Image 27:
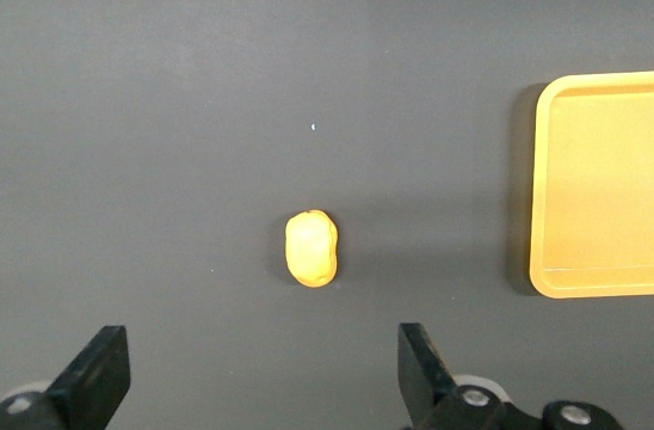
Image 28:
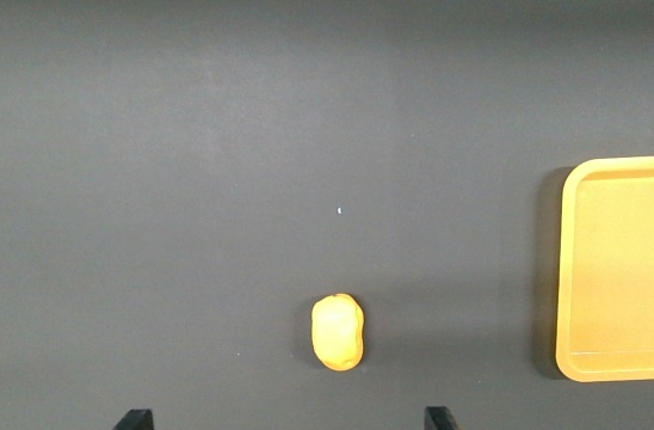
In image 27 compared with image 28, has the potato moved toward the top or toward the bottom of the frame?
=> toward the top
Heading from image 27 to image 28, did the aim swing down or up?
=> up
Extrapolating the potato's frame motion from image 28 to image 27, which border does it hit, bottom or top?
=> top
